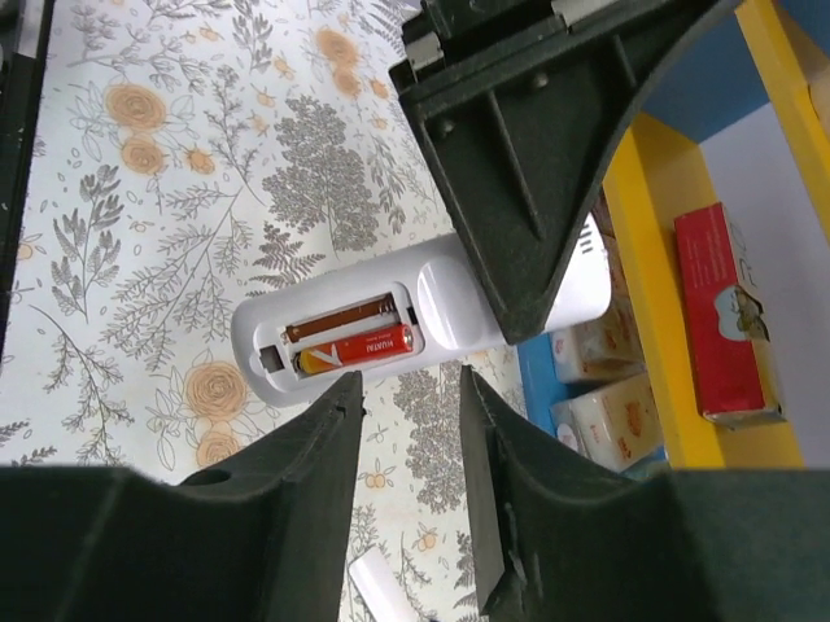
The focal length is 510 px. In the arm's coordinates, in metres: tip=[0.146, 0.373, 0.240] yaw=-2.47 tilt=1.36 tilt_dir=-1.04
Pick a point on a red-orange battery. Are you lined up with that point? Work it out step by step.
Red-orange battery: pixel (387, 342)
Spot straight below the gripper: (215, 475)
Error right in the picture ~ 0.005 m
Error up in the picture ~ 0.021 m
Picture right, in the arm's axes = (cos(yaw), sin(yaw)) = (cos(-2.47), sin(-2.47)) = (-0.783, -0.622)
Picture up, in the arm's axes = (-sin(yaw), cos(yaw)) = (0.622, -0.783)
Move = error right * picture right + error up * picture up = 0.005 * (-0.783, -0.622) + 0.021 * (0.622, -0.783) = (0.009, -0.020) m
Target = tip + move = (0.146, 0.373) + (0.009, -0.020) = (0.155, 0.353) m
Length of the move = sqrt(0.009**2 + (-0.020)**2) = 0.022 m
Lined up (within 0.02 m)? 0.022 >= 0.02, so no
